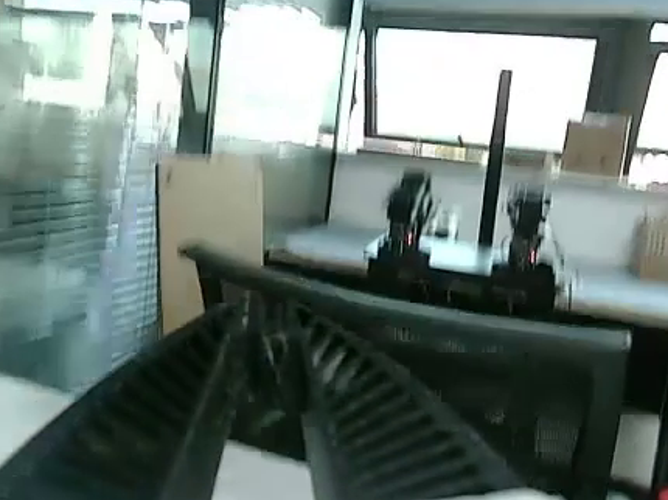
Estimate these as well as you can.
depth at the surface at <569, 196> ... 246.6 centimetres
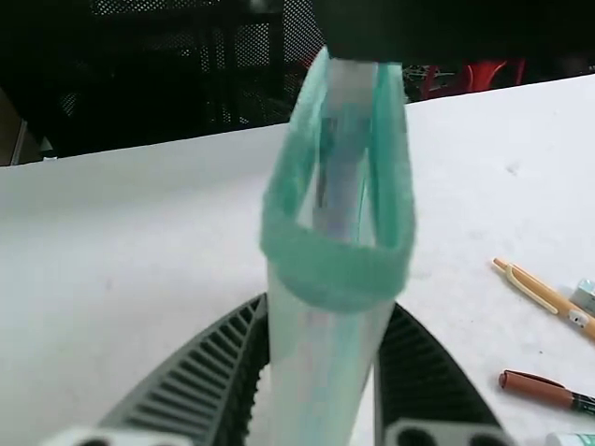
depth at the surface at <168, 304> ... 34.0 centimetres
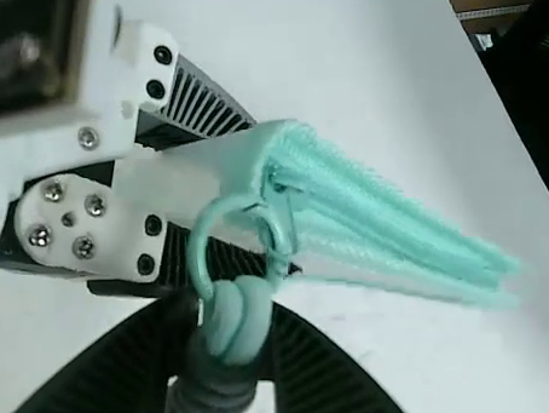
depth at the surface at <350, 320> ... 39.5 centimetres
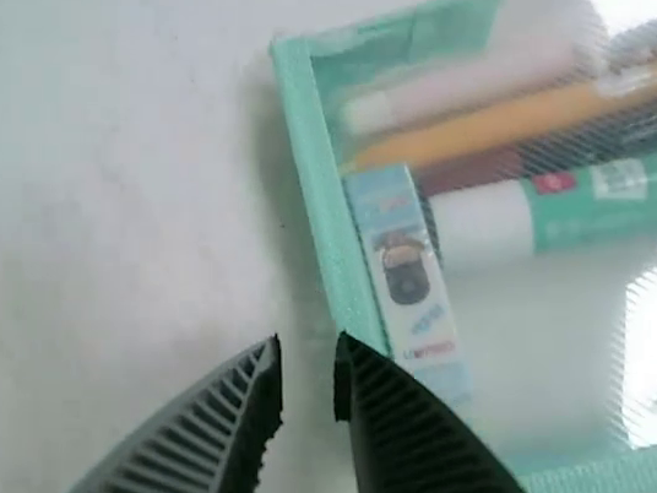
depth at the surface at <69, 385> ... 15.4 centimetres
